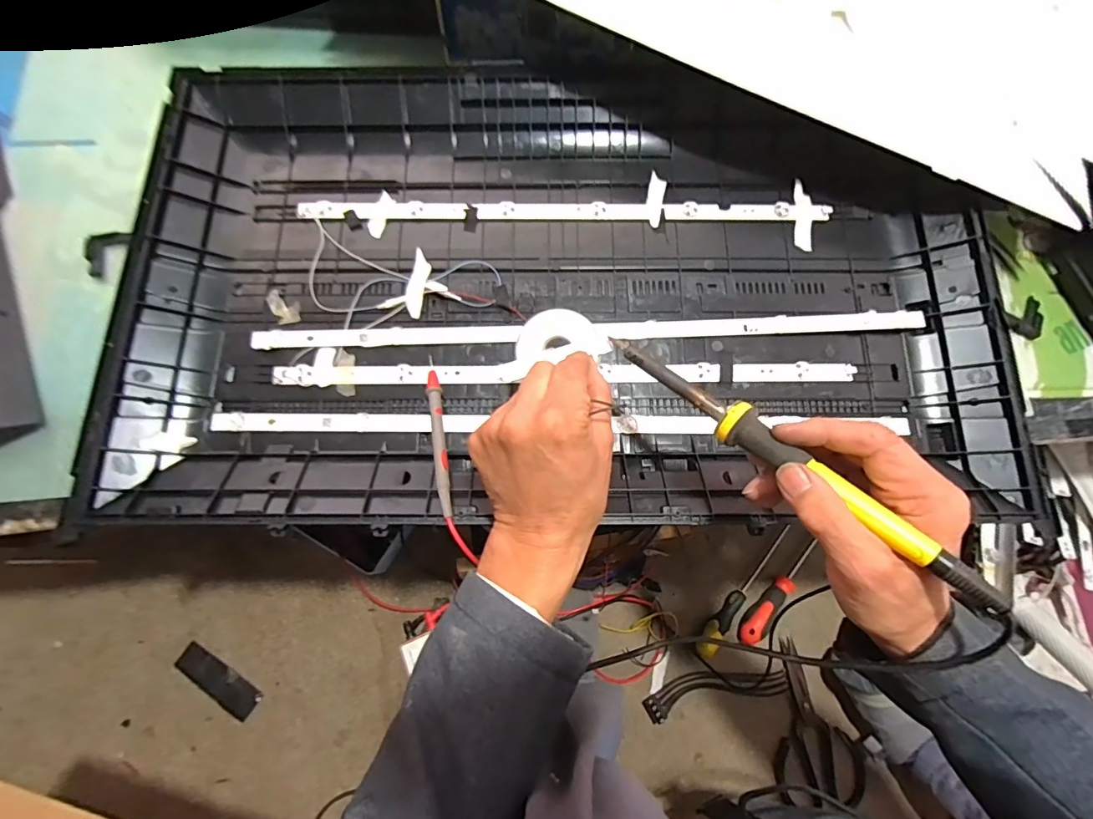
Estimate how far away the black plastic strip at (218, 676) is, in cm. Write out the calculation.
Edges: (182, 652), (254, 710)
True span: about 11.4 cm
Apparent span = sqrt((254 - 182)^2 + (710 - 652)^2) = 92 px
Focal length: about 490 px
Depth = focal length * true span / apparent span = 490 * 11.4 / 92 = 60.7 cm
